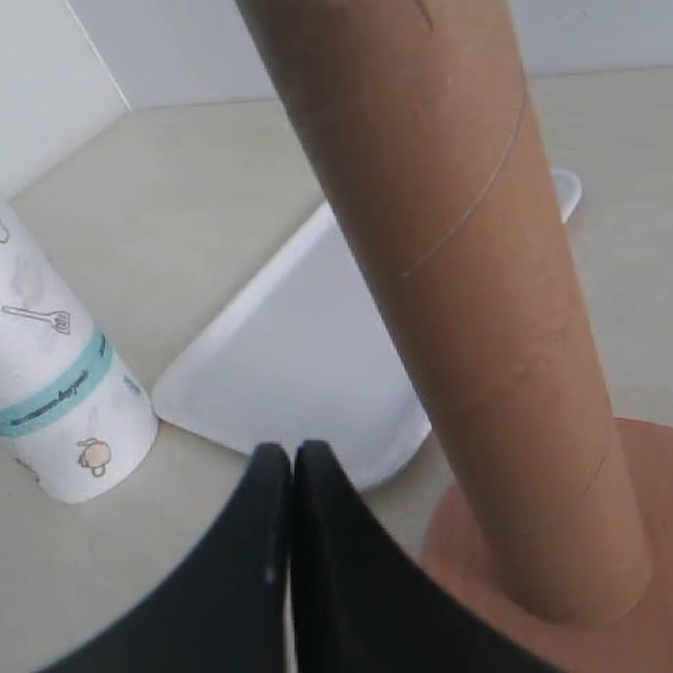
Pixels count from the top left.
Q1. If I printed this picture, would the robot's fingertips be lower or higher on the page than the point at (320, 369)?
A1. lower

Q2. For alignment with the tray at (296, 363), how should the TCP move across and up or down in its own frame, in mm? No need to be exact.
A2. right 4 mm and down 107 mm

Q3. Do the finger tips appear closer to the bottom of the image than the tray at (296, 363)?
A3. yes

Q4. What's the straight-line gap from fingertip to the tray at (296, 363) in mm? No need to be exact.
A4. 301 mm

